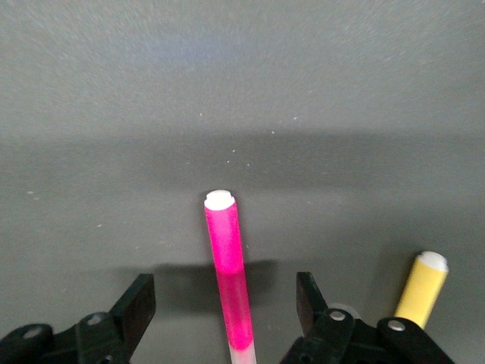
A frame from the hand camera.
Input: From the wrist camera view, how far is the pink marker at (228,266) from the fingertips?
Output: The distance from the fingertips to the pink marker at (228,266) is 2.1 cm.
